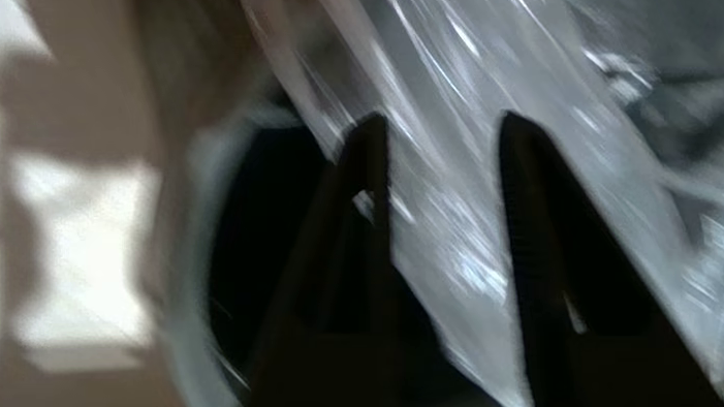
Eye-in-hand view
- Compute the depth of the point at column 52, row 255 in camera coordinates.
- 0.482 m from the camera.
- Compute the depth of the point at column 93, row 366 in camera coordinates.
- 0.551 m from the camera.
- Compute the depth of the point at column 48, row 47 in camera coordinates.
- 0.408 m from the camera.
- Compute the depth of the point at column 136, row 50 in camera coordinates.
- 0.431 m from the camera.
- Compute the depth of the point at column 55, row 138 in camera coordinates.
- 0.439 m from the camera.
